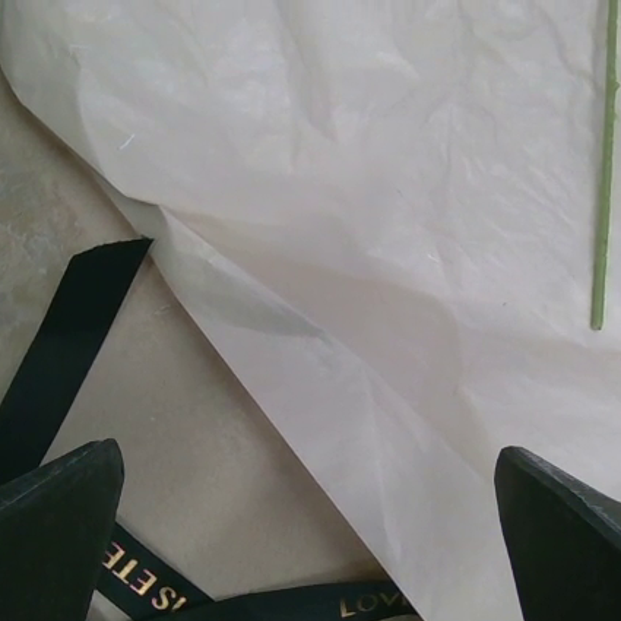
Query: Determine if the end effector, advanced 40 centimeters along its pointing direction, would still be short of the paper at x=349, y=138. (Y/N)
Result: N
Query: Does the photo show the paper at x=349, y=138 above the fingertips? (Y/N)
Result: Y
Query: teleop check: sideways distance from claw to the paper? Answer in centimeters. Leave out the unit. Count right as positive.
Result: 1.3
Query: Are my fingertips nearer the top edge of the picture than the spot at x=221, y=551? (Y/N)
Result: Y
